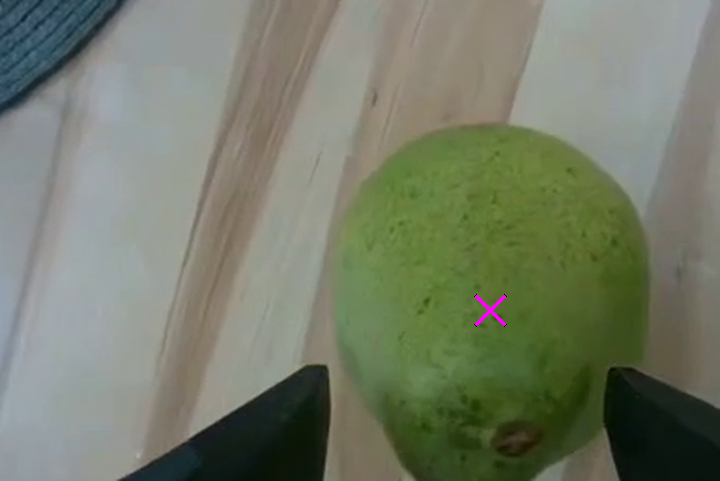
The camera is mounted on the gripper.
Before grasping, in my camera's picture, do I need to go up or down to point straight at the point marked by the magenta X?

Up.

